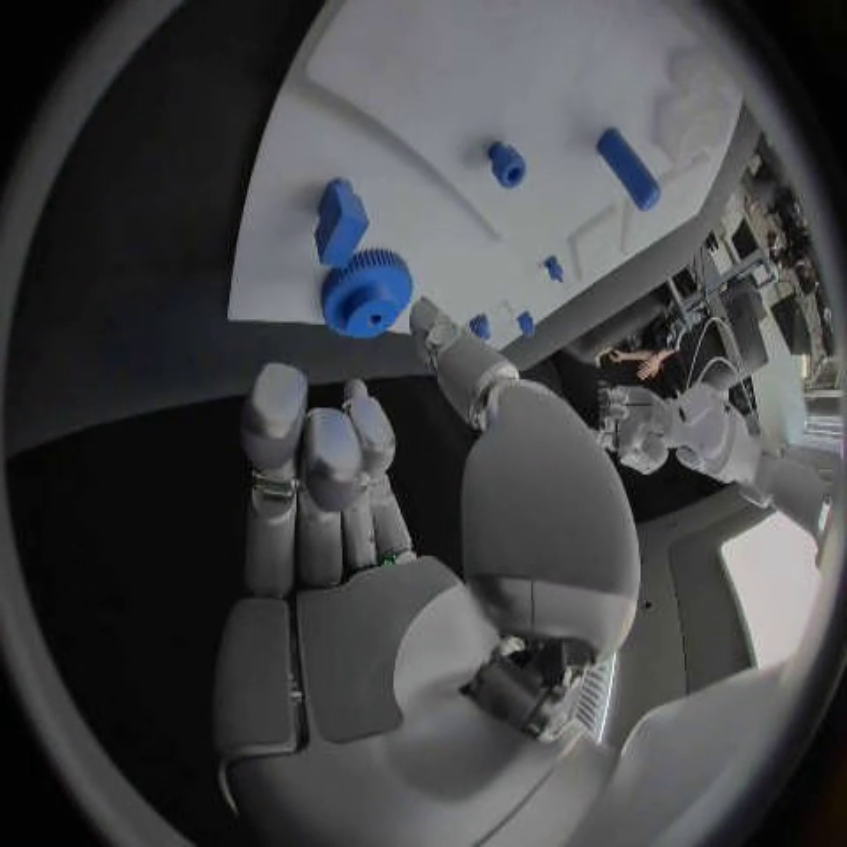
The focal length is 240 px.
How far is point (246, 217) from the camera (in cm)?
7.1
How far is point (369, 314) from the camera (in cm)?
13.9
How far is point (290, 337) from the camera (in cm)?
17.0
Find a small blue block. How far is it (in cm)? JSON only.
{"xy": [341, 217], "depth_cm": 7.1}
